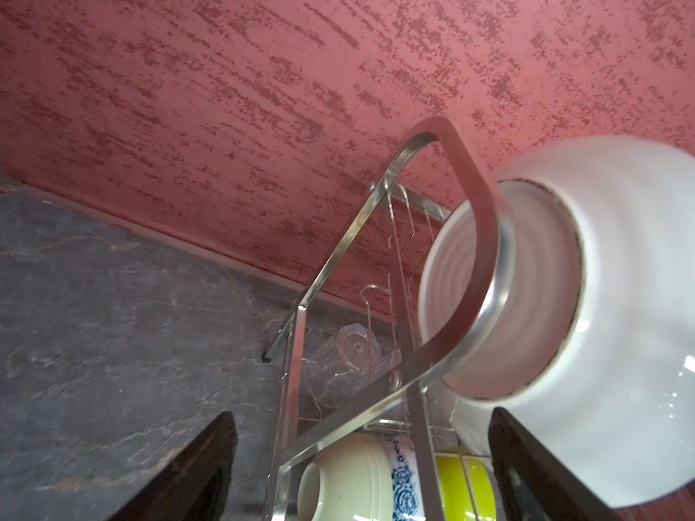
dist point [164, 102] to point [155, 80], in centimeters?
2.4 cm
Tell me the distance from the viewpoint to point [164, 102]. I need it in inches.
14.9 in
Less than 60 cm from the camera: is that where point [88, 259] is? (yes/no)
yes
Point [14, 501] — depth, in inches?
11.0 in
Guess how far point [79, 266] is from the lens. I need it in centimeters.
41.8 cm
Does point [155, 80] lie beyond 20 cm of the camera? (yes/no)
yes
